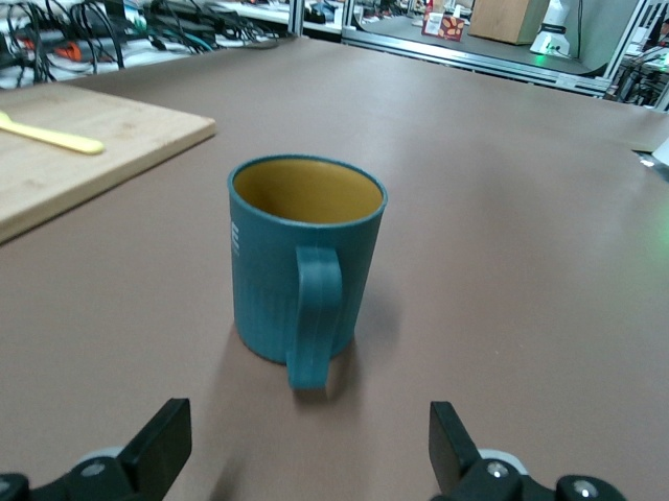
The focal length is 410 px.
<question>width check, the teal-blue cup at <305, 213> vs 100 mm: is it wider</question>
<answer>no</answer>
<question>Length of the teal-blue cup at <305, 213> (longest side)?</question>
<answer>about 117 mm</answer>
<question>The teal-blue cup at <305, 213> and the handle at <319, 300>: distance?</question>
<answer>about 89 mm</answer>
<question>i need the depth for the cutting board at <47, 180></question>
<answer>about 328 mm</answer>
